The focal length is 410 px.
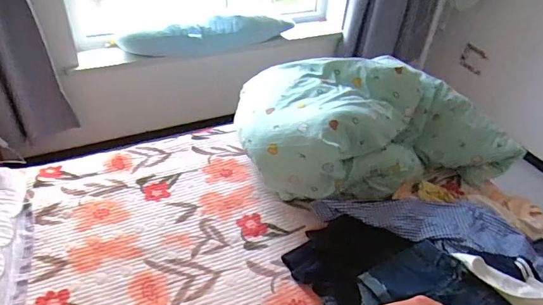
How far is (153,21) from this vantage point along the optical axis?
2.16 m

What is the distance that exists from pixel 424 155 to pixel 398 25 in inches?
44.13

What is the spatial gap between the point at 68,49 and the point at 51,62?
0.10 m

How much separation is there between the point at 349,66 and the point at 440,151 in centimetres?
48.0

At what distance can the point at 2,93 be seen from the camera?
1.68 m

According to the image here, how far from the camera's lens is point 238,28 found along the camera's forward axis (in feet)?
6.73

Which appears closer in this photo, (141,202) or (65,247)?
(65,247)

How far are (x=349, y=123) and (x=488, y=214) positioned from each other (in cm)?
55.3

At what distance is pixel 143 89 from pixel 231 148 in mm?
691

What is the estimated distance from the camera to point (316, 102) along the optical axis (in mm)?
1370

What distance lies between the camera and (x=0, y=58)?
161.9cm

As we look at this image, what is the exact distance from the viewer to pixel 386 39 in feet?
7.77

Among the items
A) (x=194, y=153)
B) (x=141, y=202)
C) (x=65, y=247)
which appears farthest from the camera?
(x=194, y=153)

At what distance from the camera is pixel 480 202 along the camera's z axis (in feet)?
4.66

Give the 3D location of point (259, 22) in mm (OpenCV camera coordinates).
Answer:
(-63, -666, 2096)

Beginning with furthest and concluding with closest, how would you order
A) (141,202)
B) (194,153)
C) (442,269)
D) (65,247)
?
(194,153)
(141,202)
(65,247)
(442,269)

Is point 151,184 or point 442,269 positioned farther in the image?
point 151,184

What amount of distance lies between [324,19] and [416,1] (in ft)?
1.78

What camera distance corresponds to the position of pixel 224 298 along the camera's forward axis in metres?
1.15

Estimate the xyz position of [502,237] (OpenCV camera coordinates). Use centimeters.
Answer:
(71.1, 26.2, 126.2)

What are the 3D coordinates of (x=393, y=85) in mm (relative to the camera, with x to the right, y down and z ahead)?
(434, -240, 1457)

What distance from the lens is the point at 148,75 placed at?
6.573 ft

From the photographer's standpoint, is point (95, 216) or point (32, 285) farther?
point (95, 216)
